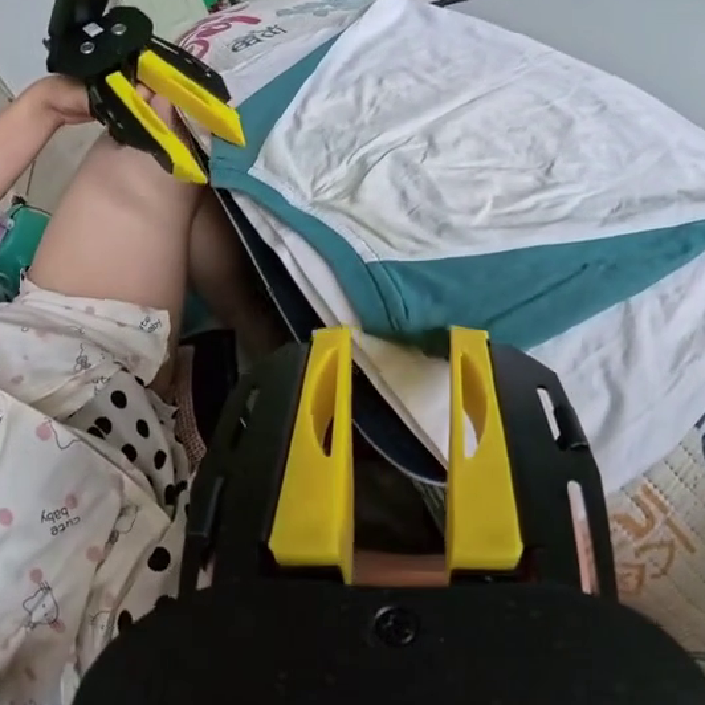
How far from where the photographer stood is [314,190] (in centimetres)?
27.4

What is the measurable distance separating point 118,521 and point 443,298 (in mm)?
280

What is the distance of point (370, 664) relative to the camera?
0.04 meters

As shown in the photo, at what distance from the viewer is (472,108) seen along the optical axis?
0.28 metres

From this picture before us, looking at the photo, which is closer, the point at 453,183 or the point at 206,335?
the point at 453,183

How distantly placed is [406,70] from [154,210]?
329 mm

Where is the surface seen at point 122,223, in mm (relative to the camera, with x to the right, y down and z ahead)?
(-276, -148, 386)

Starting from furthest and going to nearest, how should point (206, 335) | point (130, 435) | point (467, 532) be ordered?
point (206, 335)
point (130, 435)
point (467, 532)

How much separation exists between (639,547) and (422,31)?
572 mm

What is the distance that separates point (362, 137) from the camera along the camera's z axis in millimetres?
290

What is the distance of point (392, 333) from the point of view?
21.3 centimetres

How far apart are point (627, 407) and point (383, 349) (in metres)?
0.15

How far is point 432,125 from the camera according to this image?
280 mm

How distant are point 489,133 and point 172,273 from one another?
15.50 inches

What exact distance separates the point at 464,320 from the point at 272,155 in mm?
231

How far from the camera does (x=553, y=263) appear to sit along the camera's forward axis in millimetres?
211

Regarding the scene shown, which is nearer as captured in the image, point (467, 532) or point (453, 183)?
point (467, 532)

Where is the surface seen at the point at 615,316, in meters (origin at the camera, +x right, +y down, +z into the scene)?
(0.161, -0.022, 0.192)

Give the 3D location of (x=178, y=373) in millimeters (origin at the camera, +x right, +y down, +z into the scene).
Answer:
(-251, 30, 510)

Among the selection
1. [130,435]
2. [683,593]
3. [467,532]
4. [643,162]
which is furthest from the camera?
[130,435]

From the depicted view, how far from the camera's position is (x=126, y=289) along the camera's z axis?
398mm

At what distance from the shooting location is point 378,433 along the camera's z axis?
8.18 inches

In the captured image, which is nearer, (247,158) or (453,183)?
(453,183)
